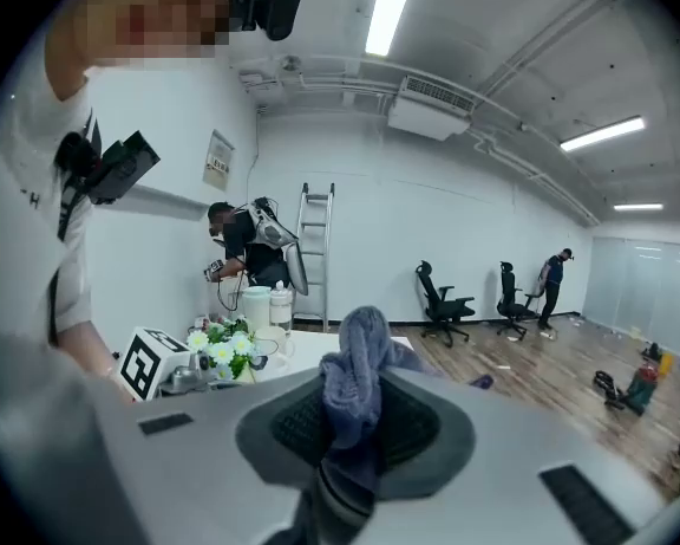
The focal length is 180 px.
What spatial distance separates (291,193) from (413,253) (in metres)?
1.921

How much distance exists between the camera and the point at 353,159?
2.276 meters

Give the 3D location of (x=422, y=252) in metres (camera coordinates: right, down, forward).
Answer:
(1.189, -0.299, 2.428)

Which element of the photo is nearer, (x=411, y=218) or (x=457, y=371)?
(x=457, y=371)

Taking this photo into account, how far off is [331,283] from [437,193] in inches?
81.64

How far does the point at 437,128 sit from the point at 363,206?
5.141 ft

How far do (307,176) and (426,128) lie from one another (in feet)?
5.965

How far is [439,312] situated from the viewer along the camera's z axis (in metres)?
2.065

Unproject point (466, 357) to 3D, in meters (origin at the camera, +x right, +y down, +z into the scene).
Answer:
(1.498, 1.015, 1.695)

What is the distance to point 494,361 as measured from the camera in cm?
155.8

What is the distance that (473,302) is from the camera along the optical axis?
2530 mm

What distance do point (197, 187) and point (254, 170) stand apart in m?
1.127

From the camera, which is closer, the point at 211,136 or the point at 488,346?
the point at 211,136

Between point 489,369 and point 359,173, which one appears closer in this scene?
point 489,369

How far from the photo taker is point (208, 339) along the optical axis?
25.4 cm

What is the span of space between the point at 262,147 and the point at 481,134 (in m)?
3.151

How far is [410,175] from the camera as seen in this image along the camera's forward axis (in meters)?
2.306

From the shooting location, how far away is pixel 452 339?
6.980 feet

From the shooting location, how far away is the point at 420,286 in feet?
8.112

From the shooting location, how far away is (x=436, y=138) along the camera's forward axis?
2.126 m

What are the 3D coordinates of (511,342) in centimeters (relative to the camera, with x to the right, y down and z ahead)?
(262.1, 106.8, 192.3)
